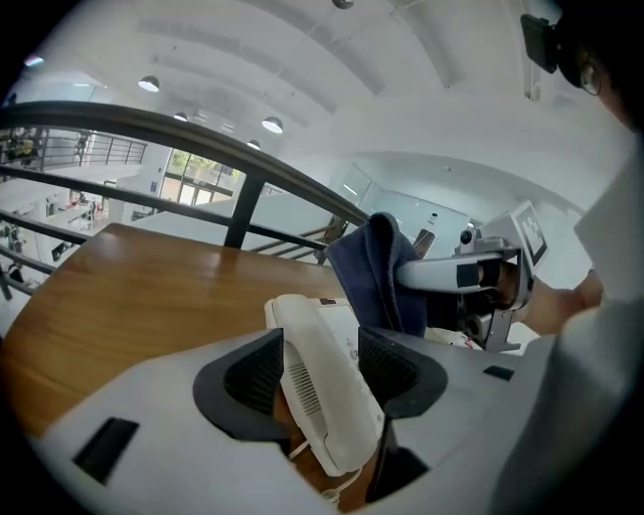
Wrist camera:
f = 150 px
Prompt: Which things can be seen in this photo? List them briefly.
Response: Telephone, wooden table, dark blue cloth, railing, gripper, ceiling lights

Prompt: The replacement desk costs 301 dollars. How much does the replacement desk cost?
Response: The replacement desk costs 301 dollars.

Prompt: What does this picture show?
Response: A gripper's black-tipped jaws are on either side of a white corded telephone on a wooden table, with a dark blue cloth held nearby and a railing overlooking a bright indoor space.

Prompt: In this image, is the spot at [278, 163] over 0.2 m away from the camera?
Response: Yes.

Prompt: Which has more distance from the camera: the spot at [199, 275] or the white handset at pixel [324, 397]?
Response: The spot at [199, 275].

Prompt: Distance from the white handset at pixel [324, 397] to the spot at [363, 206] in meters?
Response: 5.53 m.

